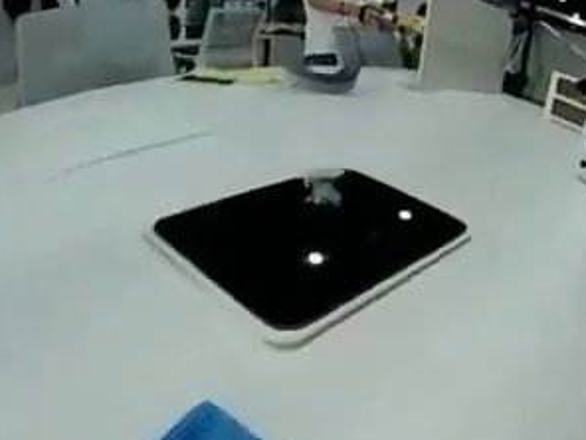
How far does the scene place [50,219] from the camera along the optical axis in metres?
0.335

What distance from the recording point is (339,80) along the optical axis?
91.1 centimetres

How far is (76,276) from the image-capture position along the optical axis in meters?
0.261

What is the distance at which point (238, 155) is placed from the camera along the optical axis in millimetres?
482

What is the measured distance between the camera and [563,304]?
27.9 cm

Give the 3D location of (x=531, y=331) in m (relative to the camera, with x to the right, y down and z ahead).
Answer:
(0.164, 0.067, 0.244)

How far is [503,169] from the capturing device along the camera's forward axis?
56.7 centimetres

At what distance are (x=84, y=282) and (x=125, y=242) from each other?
54 millimetres

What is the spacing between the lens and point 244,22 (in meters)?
2.695

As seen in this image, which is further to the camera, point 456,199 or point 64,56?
point 64,56

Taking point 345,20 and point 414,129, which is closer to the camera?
point 414,129

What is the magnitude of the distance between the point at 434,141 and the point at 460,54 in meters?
0.896

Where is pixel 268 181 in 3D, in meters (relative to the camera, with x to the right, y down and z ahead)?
(-0.024, -0.039, 0.418)

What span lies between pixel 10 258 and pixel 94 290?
10.0 centimetres

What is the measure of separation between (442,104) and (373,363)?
0.963 metres

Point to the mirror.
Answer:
(309, 246)

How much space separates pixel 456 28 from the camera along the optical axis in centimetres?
123.0

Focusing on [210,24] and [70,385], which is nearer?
[70,385]
